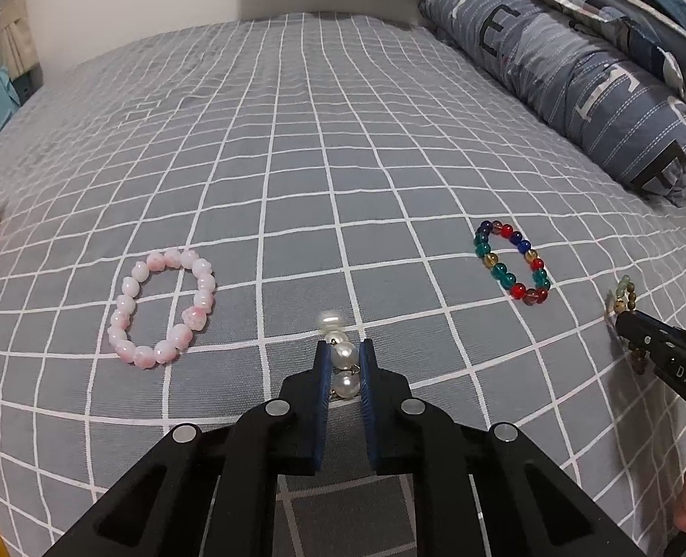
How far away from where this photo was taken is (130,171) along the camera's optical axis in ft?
0.766

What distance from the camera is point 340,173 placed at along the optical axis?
0.779 ft

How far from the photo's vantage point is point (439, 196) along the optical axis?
0.228 meters

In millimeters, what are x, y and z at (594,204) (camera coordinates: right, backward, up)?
(297, -254, 88)

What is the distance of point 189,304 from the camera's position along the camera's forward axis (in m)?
0.149

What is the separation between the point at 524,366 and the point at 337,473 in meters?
0.115

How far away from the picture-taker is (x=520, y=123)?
1.334 ft

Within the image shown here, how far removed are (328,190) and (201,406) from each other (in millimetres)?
170

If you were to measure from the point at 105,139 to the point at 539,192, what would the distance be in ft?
1.805

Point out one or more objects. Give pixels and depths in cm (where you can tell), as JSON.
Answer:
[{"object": "rolled blue-grey quilt", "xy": [590, 72]}, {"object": "multicoloured glass bead bracelet", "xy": [512, 262]}, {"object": "grey checked bedspread", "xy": [346, 155], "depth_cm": 26.0}, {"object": "pink bead bracelet", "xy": [162, 307]}, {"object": "white pearl bracelet", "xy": [341, 350]}]

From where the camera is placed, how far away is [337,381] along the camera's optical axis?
12.5cm

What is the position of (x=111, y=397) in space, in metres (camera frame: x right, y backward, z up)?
(-0.117, -0.110, -0.060)

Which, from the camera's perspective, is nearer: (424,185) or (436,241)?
(436,241)

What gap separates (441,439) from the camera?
0.061m

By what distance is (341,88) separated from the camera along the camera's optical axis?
0.402 metres

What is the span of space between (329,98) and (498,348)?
384mm

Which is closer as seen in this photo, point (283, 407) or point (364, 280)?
point (283, 407)
